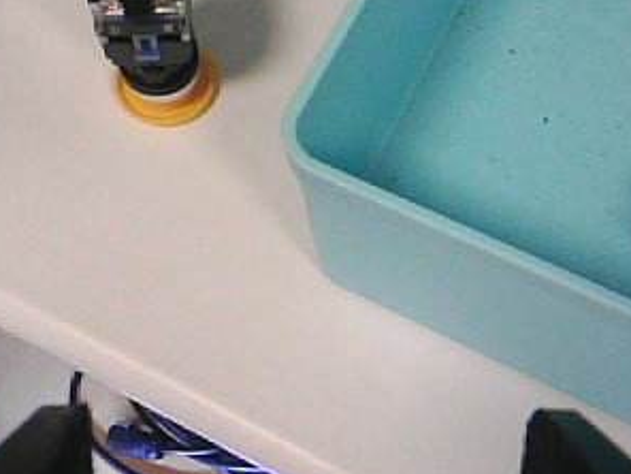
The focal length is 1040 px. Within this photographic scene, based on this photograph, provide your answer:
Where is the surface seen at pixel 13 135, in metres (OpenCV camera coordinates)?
(-0.112, -0.038, 0.388)

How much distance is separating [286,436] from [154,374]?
5.0 centimetres

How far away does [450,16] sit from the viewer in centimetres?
39.7

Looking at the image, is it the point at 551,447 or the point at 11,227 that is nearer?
the point at 551,447

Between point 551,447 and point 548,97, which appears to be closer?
point 551,447

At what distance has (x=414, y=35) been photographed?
358 mm

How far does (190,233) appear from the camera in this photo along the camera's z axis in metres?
0.373

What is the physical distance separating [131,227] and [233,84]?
69 mm

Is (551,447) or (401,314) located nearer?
(551,447)

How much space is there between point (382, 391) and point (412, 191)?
0.073 meters

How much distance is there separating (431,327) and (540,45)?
12.0cm

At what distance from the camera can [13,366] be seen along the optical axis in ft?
3.515

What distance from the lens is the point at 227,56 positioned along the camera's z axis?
0.402 m

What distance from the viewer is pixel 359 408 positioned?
348mm

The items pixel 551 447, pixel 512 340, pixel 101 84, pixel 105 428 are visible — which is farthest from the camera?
pixel 105 428

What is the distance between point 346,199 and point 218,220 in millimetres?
109

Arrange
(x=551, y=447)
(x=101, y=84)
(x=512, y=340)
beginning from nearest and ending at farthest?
(x=551, y=447), (x=512, y=340), (x=101, y=84)

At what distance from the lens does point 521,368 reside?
1.121 feet

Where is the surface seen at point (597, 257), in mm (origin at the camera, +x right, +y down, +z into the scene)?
(98, 7, 362)

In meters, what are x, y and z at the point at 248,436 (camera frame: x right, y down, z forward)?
(-0.022, 0.066, 0.347)

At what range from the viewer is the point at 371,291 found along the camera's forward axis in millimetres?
348

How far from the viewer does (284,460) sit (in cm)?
34.4
